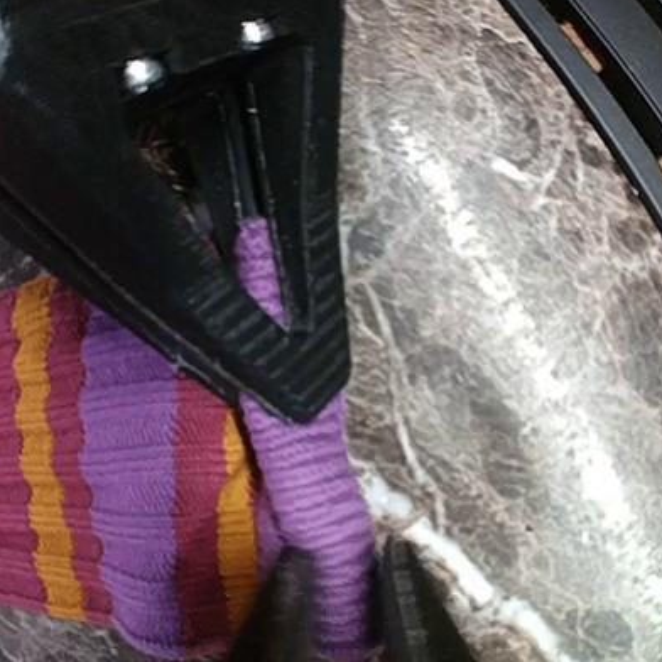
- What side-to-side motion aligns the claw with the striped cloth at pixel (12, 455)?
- 2.8 inches left
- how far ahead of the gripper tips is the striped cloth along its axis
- 0.7 inches
